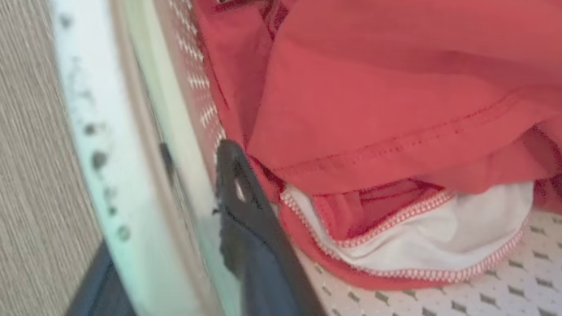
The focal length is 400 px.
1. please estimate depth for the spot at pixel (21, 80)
~19.4 cm.
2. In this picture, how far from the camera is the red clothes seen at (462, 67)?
~15.1 cm.
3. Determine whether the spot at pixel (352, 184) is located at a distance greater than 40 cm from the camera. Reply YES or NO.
NO.
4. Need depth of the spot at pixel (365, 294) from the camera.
~19.1 cm.
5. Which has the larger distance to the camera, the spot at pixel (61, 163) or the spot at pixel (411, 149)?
The spot at pixel (61, 163).
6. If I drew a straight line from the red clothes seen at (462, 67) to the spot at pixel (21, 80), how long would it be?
~21.1 cm.
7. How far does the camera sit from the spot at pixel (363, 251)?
~18.2 cm.
